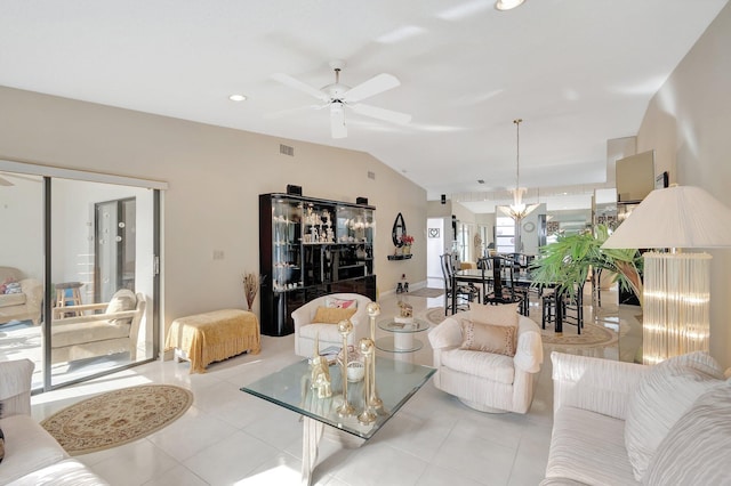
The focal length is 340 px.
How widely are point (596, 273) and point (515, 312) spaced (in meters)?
4.38

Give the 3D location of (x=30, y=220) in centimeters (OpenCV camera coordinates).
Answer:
(-308, -20, 309)

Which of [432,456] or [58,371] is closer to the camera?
[432,456]

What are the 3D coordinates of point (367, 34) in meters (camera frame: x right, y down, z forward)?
(0.01, -1.49, 2.41)

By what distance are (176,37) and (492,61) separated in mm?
2434

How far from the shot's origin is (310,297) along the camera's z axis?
17.5 feet

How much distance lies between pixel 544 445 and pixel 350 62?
319 cm

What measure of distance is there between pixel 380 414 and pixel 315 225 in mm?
4063

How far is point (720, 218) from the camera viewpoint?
1.60 metres

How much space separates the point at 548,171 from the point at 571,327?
3796 millimetres

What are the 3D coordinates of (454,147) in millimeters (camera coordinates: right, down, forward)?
(1519, -1637, 5770)

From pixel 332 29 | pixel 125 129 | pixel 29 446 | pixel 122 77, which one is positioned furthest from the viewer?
pixel 125 129

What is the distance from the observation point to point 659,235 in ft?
5.52

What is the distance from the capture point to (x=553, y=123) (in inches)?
182

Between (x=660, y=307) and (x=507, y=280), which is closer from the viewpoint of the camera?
(x=660, y=307)

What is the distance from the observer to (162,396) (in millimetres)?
3000

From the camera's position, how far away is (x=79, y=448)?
7.39ft

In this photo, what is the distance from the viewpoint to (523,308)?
18.3 feet

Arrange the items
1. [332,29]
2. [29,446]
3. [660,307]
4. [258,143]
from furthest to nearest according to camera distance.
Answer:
[258,143], [332,29], [660,307], [29,446]

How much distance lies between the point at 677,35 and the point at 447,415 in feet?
11.1

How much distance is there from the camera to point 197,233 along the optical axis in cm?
423

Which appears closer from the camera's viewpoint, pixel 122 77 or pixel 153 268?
pixel 122 77

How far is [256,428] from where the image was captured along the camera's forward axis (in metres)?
2.49
